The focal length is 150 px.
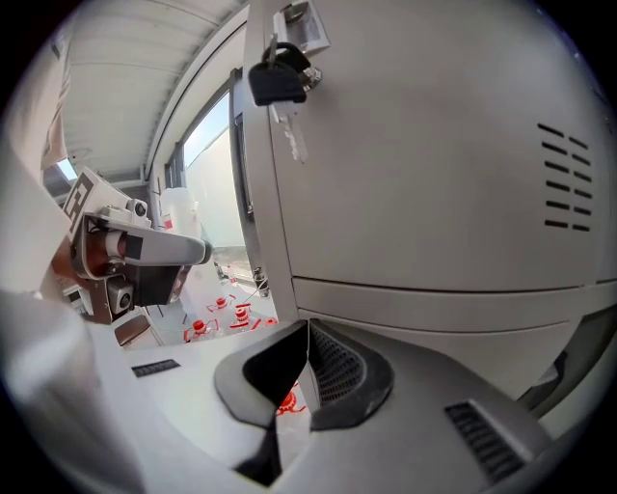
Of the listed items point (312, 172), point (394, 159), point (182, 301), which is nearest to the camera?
point (394, 159)

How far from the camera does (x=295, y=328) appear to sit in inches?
3.71

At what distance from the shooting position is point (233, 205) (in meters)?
1.25

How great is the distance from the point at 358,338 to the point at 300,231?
0.08 m

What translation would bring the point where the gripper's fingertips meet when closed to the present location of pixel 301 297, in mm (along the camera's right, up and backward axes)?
(0, 11, -10)

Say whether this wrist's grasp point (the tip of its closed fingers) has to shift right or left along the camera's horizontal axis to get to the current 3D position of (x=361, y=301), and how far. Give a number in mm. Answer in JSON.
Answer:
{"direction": "right", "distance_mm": 41}

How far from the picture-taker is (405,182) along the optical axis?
0.203ft

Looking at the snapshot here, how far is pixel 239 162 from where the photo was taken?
3.458ft

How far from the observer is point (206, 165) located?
135.8cm

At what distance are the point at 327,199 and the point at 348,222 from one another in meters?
0.02

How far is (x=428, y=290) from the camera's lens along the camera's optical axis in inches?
2.69

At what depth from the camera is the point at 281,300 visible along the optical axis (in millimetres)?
136

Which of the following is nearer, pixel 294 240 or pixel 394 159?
pixel 394 159

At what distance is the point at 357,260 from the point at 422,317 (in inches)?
2.27

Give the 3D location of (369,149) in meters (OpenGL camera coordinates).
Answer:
(0.031, 0.051, -0.064)

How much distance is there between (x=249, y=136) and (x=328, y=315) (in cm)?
16.3

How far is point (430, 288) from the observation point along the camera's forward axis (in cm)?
6.8

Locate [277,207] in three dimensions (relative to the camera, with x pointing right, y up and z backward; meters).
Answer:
(-0.024, 0.029, -0.103)

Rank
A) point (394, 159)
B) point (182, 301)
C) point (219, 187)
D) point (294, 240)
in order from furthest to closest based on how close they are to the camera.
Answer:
point (219, 187) > point (182, 301) > point (294, 240) > point (394, 159)

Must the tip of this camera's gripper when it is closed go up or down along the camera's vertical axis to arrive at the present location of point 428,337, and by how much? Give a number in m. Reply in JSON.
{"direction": "down", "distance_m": 0.023}

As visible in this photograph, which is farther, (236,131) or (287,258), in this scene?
(236,131)

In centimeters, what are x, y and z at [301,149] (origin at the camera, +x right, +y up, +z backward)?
(-0.5, 6.2, -8.1)

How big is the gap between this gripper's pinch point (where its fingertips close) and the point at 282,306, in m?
0.04

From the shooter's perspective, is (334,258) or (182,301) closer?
(334,258)

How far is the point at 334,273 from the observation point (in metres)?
0.10

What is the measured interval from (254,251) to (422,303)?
51.56 inches

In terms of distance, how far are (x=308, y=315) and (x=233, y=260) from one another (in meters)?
1.66
